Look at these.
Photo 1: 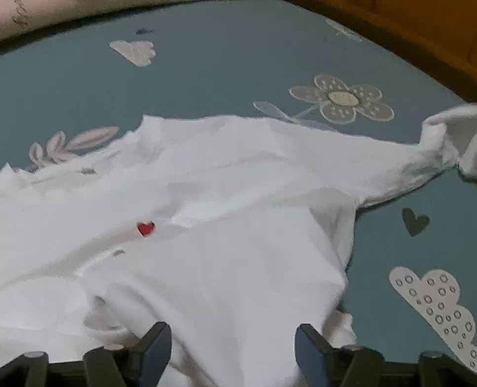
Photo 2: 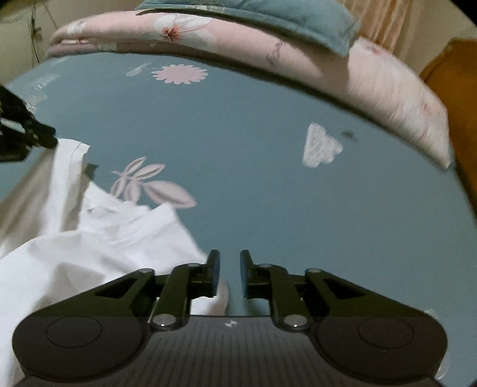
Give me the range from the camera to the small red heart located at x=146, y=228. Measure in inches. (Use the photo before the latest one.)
13
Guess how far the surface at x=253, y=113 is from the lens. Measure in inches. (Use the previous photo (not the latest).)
19
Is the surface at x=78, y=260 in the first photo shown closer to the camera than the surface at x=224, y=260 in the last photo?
no
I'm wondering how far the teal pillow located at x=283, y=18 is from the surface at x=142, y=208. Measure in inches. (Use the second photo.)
20
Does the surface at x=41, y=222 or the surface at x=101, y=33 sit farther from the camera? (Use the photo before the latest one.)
surface at x=101, y=33
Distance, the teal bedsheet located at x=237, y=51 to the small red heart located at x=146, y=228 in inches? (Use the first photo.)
17
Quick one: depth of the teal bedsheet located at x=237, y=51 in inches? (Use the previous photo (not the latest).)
25
